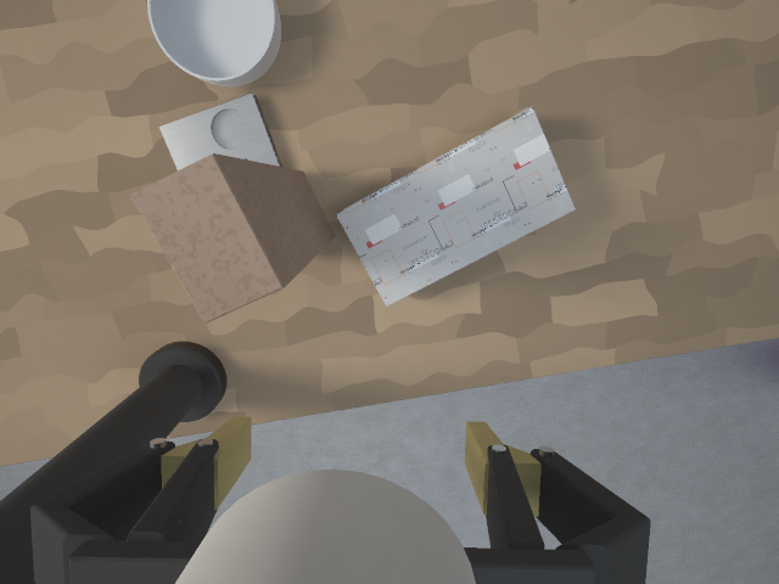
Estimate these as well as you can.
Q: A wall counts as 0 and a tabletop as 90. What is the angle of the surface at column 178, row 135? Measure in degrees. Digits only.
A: 90
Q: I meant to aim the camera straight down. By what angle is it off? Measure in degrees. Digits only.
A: 14
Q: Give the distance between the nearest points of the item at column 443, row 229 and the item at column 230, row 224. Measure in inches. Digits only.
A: 0.7
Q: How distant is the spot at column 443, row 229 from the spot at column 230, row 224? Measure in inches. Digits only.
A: 8.9
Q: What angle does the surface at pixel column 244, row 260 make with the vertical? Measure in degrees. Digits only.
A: 90
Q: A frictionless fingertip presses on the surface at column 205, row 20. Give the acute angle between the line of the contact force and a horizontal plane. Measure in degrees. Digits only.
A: 90
